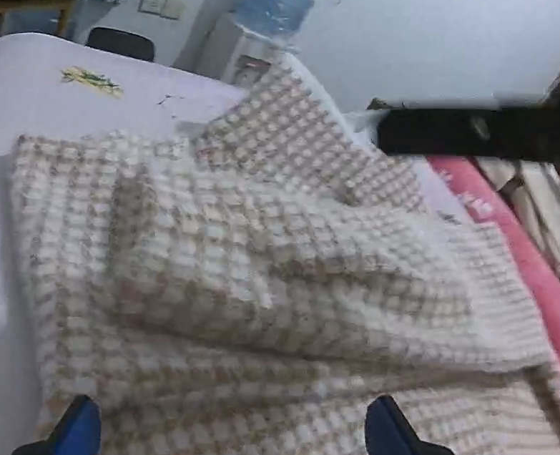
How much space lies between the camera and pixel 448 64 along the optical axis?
211.6cm

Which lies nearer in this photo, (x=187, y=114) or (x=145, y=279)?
(x=145, y=279)

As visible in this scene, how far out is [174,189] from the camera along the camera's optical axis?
237 millimetres

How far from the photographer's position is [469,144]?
132 millimetres

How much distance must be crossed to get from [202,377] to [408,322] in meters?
0.14

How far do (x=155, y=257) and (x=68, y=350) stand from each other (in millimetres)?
56

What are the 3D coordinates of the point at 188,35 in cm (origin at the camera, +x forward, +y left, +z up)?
(164.6, 34.5, 78.9)

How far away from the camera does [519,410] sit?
31.0 centimetres

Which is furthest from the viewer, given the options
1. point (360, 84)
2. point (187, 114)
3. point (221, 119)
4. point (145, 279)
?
point (360, 84)

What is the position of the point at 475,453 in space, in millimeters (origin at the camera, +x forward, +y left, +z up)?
(237, -130, -138)

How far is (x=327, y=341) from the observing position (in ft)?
0.70

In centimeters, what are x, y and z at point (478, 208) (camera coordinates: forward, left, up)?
(59.6, -28.7, 3.5)

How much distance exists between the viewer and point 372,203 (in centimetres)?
42.4

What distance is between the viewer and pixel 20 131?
0.883ft

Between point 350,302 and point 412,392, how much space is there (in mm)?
72

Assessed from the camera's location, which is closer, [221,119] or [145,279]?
[145,279]

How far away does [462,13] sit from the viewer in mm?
1924

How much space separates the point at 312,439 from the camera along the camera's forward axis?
0.19 m

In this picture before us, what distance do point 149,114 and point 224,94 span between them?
145 millimetres

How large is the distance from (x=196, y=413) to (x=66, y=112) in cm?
25.9

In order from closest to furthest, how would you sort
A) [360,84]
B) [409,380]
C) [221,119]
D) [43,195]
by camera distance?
[43,195] → [409,380] → [221,119] → [360,84]

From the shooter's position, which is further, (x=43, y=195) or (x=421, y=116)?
(x=43, y=195)

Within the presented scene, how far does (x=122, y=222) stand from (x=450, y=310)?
229mm
